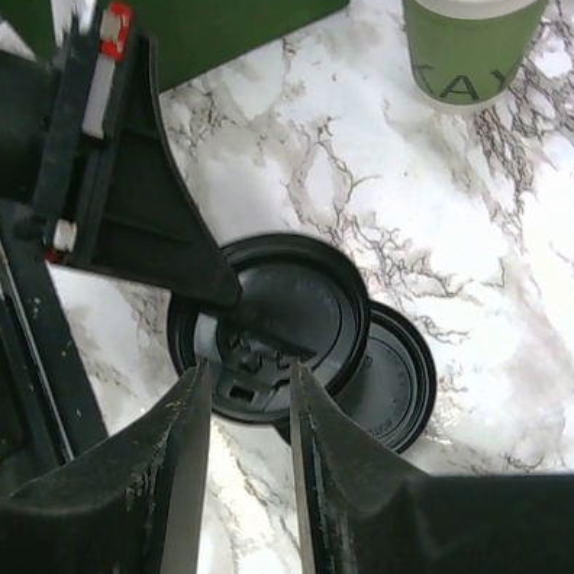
Query: Tell me the sideways distance I'd have to cover to line up with the lid at [305, 310]. Use a full sentence.
Result: The side offset from the fingertips to the lid at [305, 310] works out to 2.2 cm right.
Query: How far do the arm's fingertips sit from the cup at [468, 42]? Use a full sentence.
Result: The cup at [468, 42] is located 23.8 cm from the end effector's fingertips.
Query: How far is it, along the gripper's heading, from the fingertips to the lid at [305, 310]? Use a full sentence.
Result: The axial distance from the jaws to the lid at [305, 310] is 8.6 cm.
